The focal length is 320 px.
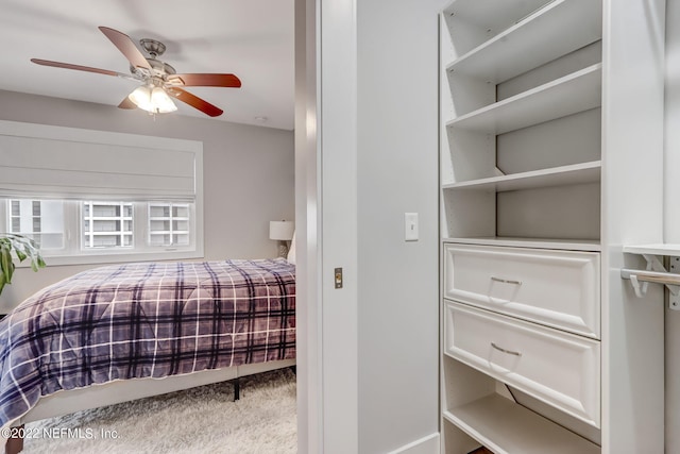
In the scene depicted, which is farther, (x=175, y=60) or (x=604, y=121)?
(x=175, y=60)

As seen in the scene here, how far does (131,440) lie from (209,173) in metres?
3.01

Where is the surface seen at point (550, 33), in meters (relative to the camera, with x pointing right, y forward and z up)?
(0.76, 1.17, 0.70)

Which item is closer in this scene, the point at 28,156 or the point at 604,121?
the point at 604,121

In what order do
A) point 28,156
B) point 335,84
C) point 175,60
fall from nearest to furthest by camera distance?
point 335,84 → point 175,60 → point 28,156

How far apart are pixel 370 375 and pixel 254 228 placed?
3.41m

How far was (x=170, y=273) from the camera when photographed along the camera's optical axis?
96.0 inches

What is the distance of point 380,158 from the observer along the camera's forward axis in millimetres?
1297

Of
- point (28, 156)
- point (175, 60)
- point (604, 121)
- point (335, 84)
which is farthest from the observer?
point (28, 156)

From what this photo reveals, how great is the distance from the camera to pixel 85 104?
3482 millimetres

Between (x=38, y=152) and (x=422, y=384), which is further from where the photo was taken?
(x=38, y=152)

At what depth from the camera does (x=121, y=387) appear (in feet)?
6.11

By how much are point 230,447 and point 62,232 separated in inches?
127

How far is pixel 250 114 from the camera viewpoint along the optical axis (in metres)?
3.89

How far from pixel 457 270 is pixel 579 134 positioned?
28.6 inches

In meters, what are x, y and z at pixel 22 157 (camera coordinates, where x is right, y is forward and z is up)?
(-3.19, 3.26, 0.69)

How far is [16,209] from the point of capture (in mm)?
3334

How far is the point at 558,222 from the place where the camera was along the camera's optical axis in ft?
4.52

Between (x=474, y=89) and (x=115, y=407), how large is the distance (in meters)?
2.80

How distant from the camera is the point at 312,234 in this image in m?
1.15

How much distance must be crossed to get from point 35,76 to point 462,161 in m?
3.73

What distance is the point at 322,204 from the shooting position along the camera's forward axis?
44.6 inches

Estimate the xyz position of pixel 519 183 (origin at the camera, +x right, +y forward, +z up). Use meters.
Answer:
(0.72, 1.30, 0.17)
